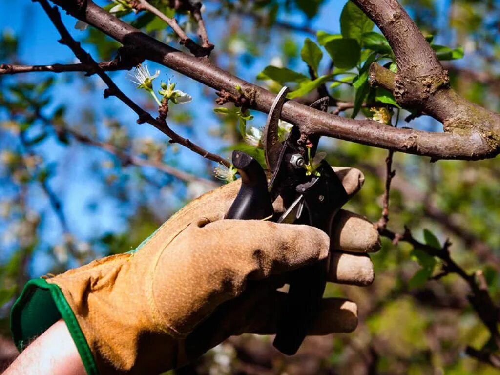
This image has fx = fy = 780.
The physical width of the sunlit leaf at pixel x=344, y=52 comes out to 2.4 cm.
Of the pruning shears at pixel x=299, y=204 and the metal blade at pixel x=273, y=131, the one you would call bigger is the pruning shears.
